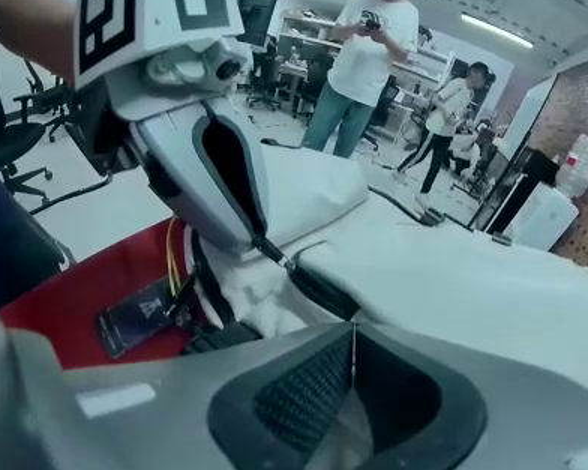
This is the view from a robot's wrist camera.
**Question:** How far away from the viewer does the surface at (257, 18) sit in m? Digits only.
**Answer:** 1.91

**Question:** How far away from the viewer does the surface at (390, 17) sit in m? Digits only.
**Answer:** 0.91

**Question:** How far away from the viewer does the surface at (357, 53) sit in m? Digits only.
**Answer:** 1.08

**Question:** How far away from the viewer does the surface at (315, 3) sit in m? Digits only.
**Answer:** 3.60

